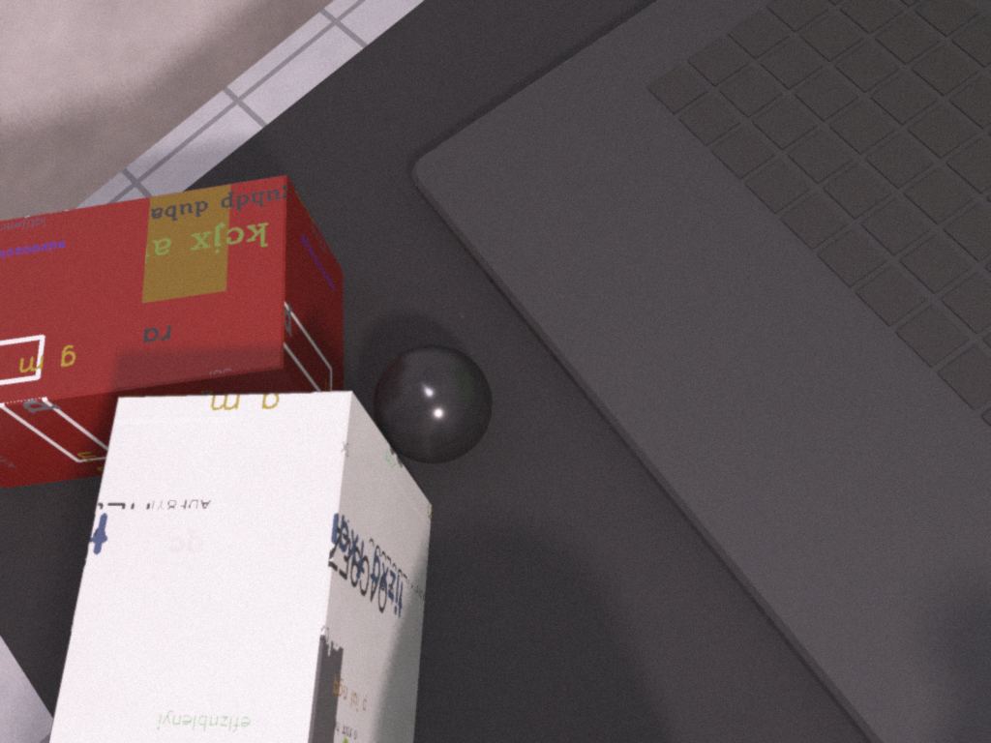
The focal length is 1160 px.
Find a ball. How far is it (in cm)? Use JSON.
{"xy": [433, 403], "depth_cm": 37.0}
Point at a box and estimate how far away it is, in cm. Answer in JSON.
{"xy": [157, 314], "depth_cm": 36.9}
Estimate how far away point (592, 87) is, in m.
0.444
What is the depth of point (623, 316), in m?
0.401
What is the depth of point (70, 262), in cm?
38.4
